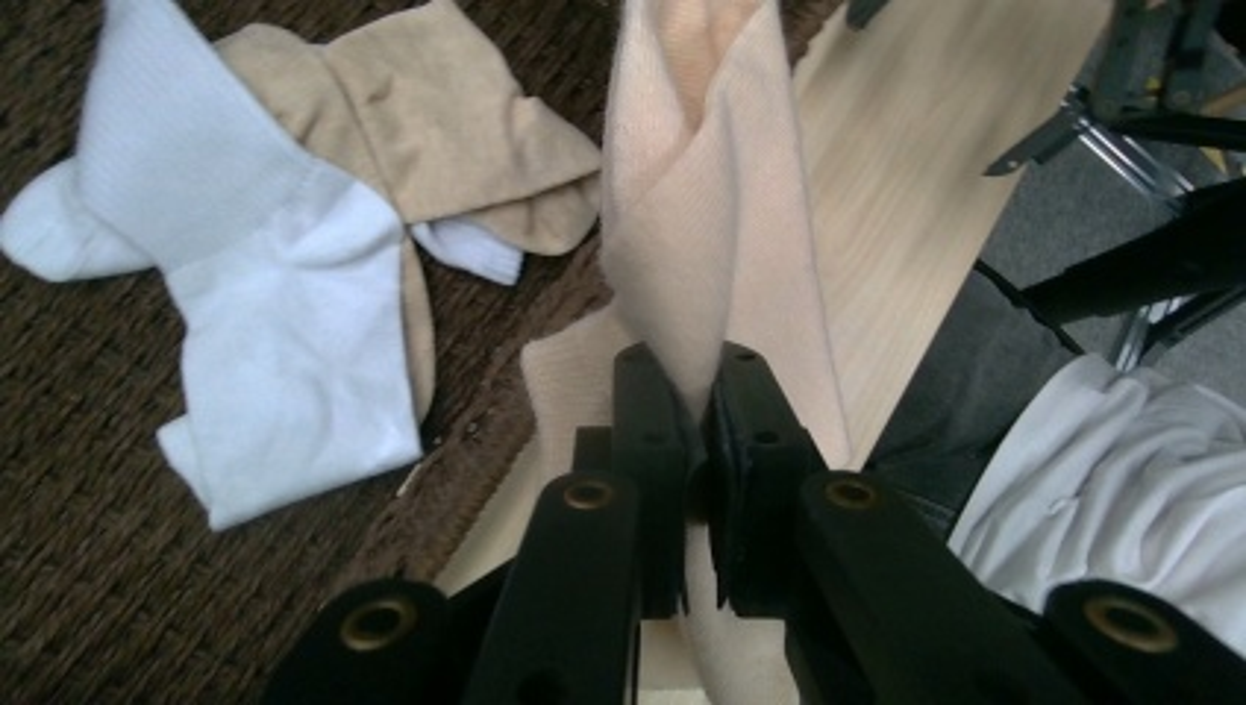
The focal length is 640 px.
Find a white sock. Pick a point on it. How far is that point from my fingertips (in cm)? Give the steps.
Where the fingertips would meet: pixel (677, 395), depth: about 11.4 cm
White sock: pixel (459, 242), depth: about 26.6 cm
Forward = object depth - fingertip depth = 26.6 - 11.4 = 15.2 cm
Right of the fingertips: about -7.8 cm
Down from the fingertips: about -5.4 cm
Distance = sqrt(forward^2 + right^2 + down^2) = sqrt(15.2^2 + (-7.8)^2 + (-5.4)^2) = 17.9 cm
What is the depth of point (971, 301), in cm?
43.2
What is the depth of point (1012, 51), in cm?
36.7
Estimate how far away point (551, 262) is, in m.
0.284
